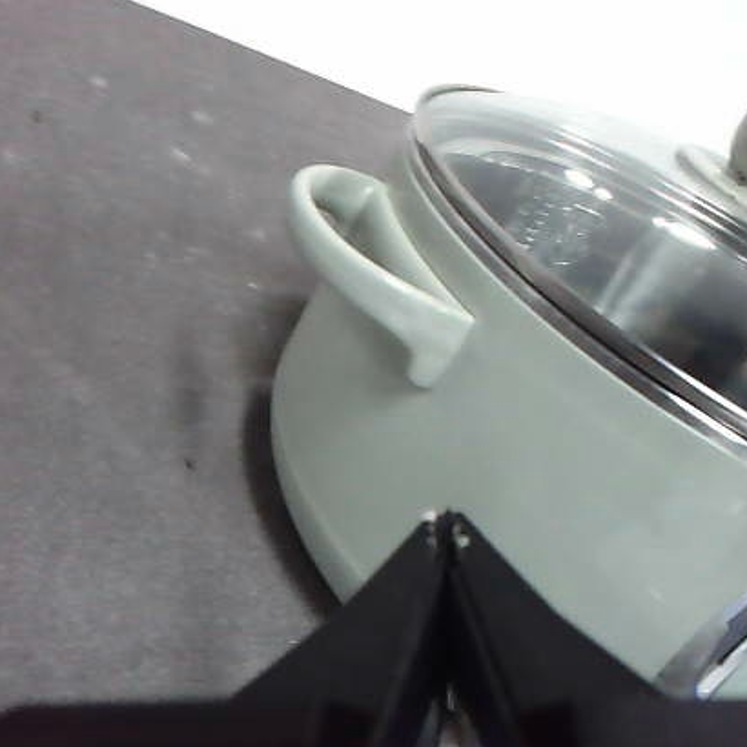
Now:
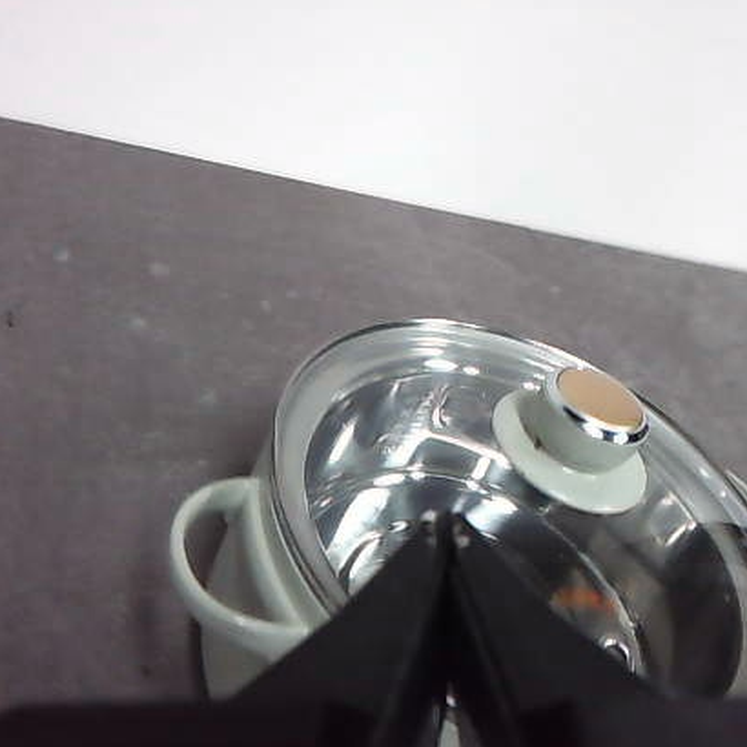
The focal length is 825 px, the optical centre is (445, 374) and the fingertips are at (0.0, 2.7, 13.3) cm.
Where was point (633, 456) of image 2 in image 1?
out of view
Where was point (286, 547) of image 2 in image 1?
[449, 226]
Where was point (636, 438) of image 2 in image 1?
out of view
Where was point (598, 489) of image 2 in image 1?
out of view
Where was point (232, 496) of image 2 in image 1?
[352, 195]
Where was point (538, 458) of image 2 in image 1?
[745, 192]
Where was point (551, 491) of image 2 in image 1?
out of view
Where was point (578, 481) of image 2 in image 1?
out of view
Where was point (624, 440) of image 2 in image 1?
out of view
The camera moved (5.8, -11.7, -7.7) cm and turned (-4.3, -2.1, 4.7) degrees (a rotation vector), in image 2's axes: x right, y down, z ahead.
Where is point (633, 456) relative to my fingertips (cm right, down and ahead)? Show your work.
Match in image 1: out of view, so can't triangulate
Estimated depth ≈ 33.4 cm
Right of the camera = (x - centre x) × depth / focal length = (633 - 445) × 33.4 / 825 = 7.6 cm
Down from the camera = (y - centre y) × depth / focal length = (456 - 374) × 33.4 / 825 = 3.3 cm
From the fingertips = (right, down, depth) - fingertips = (7.6, 3.3, 33.4) - (0.0, 2.7, 13.3) = (7.6, 0.6, 20.1) cm
Is that point where the fingertips would close? no
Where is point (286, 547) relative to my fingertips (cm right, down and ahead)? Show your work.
Match in image 1: (449, 226)
Lens distortion: small
With the camera's turn undone = (449, 226) rotated by (4.3, 2.1, -4.7) degrees = (465, 160)
Shift in y = 160 - 547 = -387 px
Pixels from centre = 160 - 374 = -214 px
Depth = (focal length × move down - pixels from centre × move ahead) / shift = (825 × (-11.7) - (-214) × (-7.7)) / (-387) = (-9652.5 - 1647.8) / (-387) = -11300.3 / (-387) = 29.2 cm
Right of the camera = (x - centre x) × depth / focal length = (286 - 445) × 29.2 / 825 = -5.6 cm
Down from the camera = (y - centre y) × depth / focal length = (547 - 374) × 29.2 / 825 = 6.1 cm
From the fingertips = (right, down, depth) - fingertips = (-5.6, 6.1, 29.2) - (0.0, 2.7, 13.3) = (-5.6, 3.4, 15.9) cm
Is that point where the fingertips would close? no
